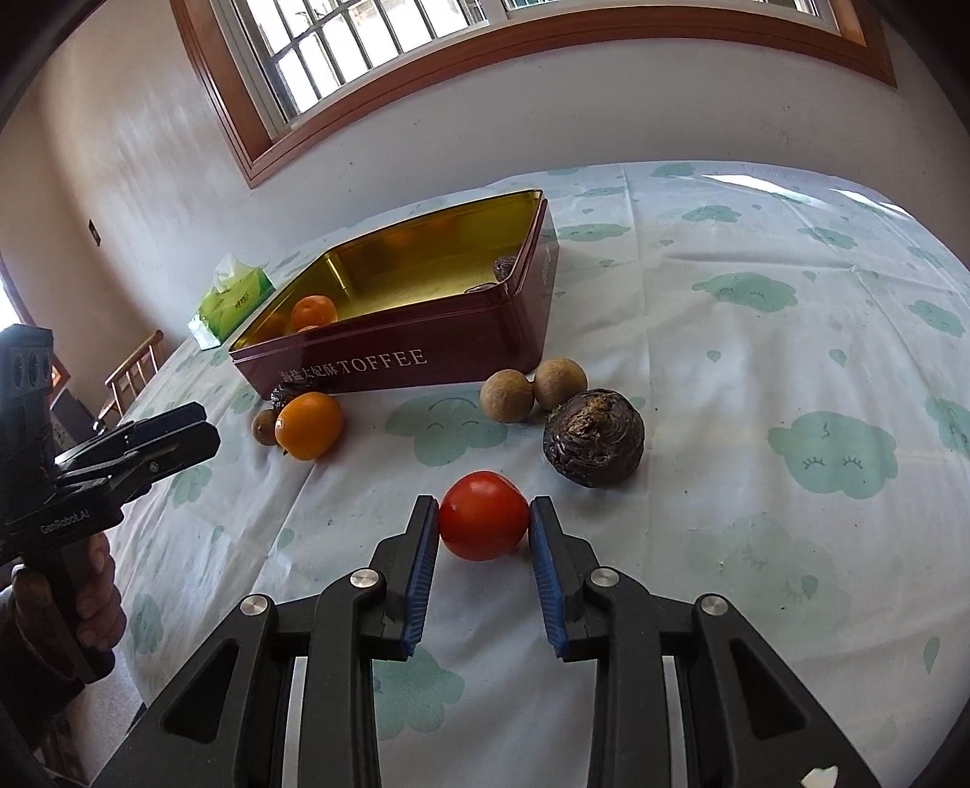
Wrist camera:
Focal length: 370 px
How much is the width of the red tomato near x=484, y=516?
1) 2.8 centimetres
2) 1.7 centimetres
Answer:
1) 2.8 centimetres
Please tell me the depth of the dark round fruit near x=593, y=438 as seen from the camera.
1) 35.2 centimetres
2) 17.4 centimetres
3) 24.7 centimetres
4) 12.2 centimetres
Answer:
4) 12.2 centimetres
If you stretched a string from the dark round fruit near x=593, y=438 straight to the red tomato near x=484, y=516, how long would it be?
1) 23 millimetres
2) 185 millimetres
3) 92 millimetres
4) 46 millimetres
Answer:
4) 46 millimetres
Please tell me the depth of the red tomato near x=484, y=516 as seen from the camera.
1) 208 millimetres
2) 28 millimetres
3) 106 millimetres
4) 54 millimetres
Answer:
3) 106 millimetres
